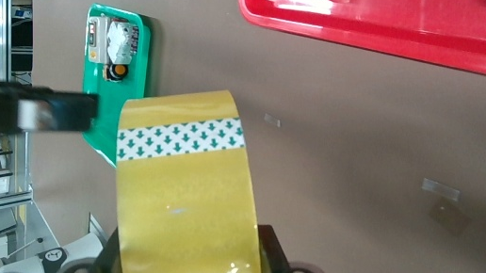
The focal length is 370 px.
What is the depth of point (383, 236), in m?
0.38
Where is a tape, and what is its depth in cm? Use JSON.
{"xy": [190, 264], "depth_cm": 12.1}
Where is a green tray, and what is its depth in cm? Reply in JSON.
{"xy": [101, 136], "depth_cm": 86.9}
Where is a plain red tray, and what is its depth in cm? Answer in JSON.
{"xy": [400, 9], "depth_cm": 35.0}
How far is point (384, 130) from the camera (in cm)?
37.1
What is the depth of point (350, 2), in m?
0.39
